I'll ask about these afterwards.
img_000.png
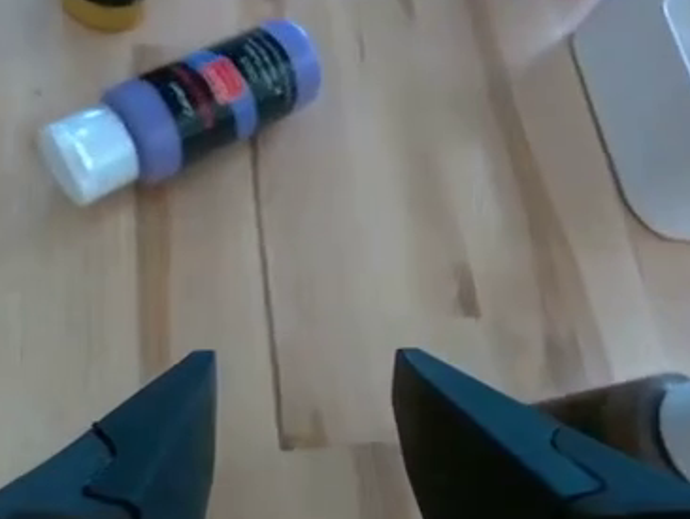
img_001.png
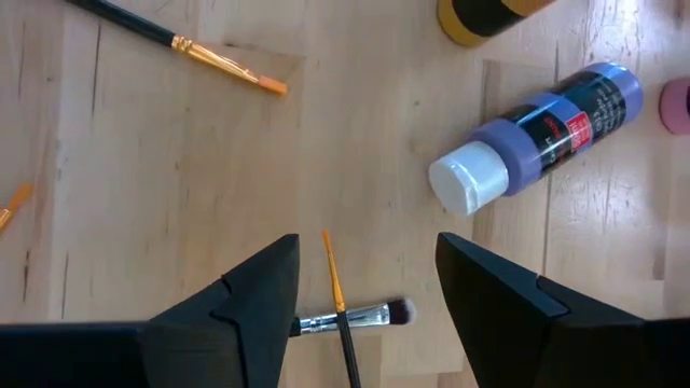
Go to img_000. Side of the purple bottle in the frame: left.
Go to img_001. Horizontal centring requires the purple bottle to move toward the left.
